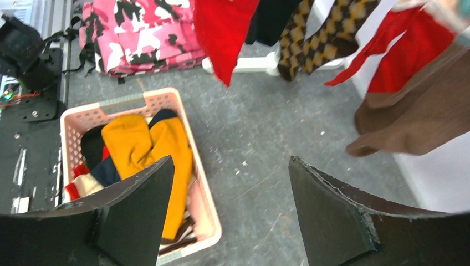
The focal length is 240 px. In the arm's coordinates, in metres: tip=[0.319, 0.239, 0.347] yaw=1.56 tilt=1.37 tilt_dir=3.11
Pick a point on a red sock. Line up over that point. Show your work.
Red sock: pixel (222, 16)
Going straight down, the gripper lands at: (207, 224)
Error right in the picture ≈ -0.007 m (measured parallel to the ground, though from here the point appears right of the landing spot)
Error up in the picture ≈ 0.179 m
Picture right, in the arm's axes = (cos(yaw), sin(yaw)) = (cos(1.56), sin(1.56)) = (0.011, 1.000)
Picture up, in the arm's axes = (-sin(yaw), cos(yaw)) = (-1.000, 0.011)
Move = error right × picture right + error up × picture up = -0.007 × (0.011, 1.000) + 0.179 × (-1.000, 0.011) = (-0.179, -0.005) m
Goal = tip + move = (0.319, 0.239) + (-0.179, -0.005) = (0.140, 0.234) m
Distance to move = √((-0.179)² + (-0.005)²) = 0.179 m
Already lined up (within 0.02 m)? 0.179 ≥ 0.02, so no
